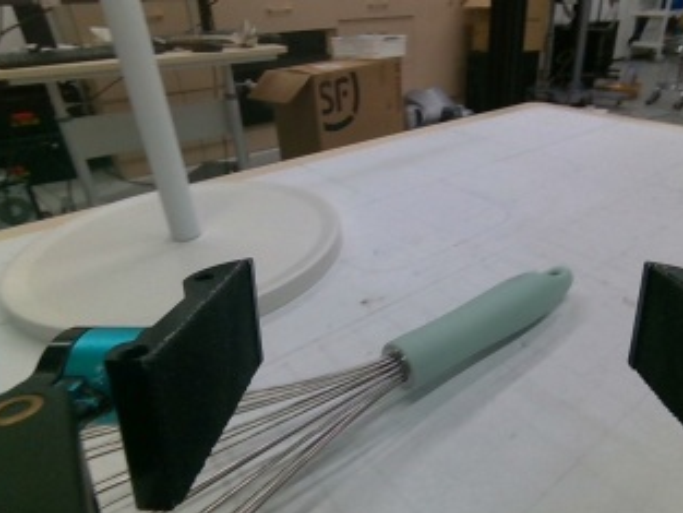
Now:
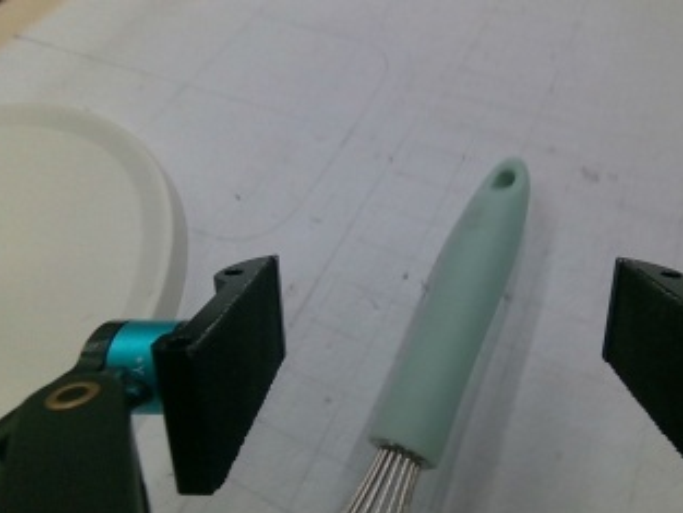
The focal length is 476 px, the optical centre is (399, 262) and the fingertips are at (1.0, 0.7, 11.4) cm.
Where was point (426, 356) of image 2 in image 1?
[441, 323]
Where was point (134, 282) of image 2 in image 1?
[294, 263]
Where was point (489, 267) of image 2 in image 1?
[511, 305]
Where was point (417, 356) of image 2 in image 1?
[436, 322]
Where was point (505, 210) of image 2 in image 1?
[544, 283]
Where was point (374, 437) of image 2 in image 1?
[387, 347]
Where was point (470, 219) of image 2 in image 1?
[515, 278]
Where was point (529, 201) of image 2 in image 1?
[568, 293]
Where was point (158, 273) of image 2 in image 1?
[308, 264]
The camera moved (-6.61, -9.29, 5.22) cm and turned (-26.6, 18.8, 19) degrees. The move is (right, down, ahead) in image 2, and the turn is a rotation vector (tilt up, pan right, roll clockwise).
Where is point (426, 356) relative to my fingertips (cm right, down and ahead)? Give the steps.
Same point in image 1: (441, 323)
Lens distortion: small
With the camera's turn undone = (441, 323) rotated by (26.6, -18.8, -19) degrees = (260, 105)
Shift in y = 105 − 356 = -251 px
Pixels from centre = 105 − 262 = -157 px
Depth = (focal length × move down − pixels from centre × move ahead) / shift = (476 × (-9.29) − (-157) × 5.22) / (-251) = (-4422.04 − (-819.54)) / (-251) = -3602.5 / (-251) = 14.4 cm
Right of the camera = (x − centre x) × depth / focal length = (426 − 399) × 14.4 / 476 = 0.8 cm
Down from the camera = (y − centre y) × depth / focal length = (356 − 262) × 14.4 / 476 = 2.8 cm
From the fingertips = (right, down, depth) − fingertips = (0.8, 2.8, 14.4) − (1.0, 0.7, 11.4) = (-0.2, 2.1, 3.0) cm
Between the fingers? no
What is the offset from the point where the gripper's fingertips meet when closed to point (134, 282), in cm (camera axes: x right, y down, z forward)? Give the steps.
Same point in image 1: (294, 263)
Lens distortion: small
With the camera's turn undone = (294, 263) rotated by (26.6, -18.8, -19) degrees = (54, 86)
Shift in y = 86 − 282 = -196 px
Pixels from centre = 86 − 262 = -176 px
Depth = (focal length × move down − pixels from centre × move ahead) / shift = (476 × (-9.29) − (-176) × 5.22) / (-196) = (-4422.04 − (-918.72)) / (-196) = -3503.32 / (-196) = 17.9 cm
Right of the camera = (x − centre x) × depth / focal length = (134 − 399) × 17.9 / 476 = -10.0 cm
Down from the camera = (y − centre y) × depth / focal length = (282 − 262) × 17.9 / 476 = 0.8 cm
From the fingertips = (right, down, depth) − fingertips = (-10.0, 0.8, 17.9) − (1.0, 0.7, 11.4) = (-11.0, 0.1, 6.5) cm
Between the fingers? no
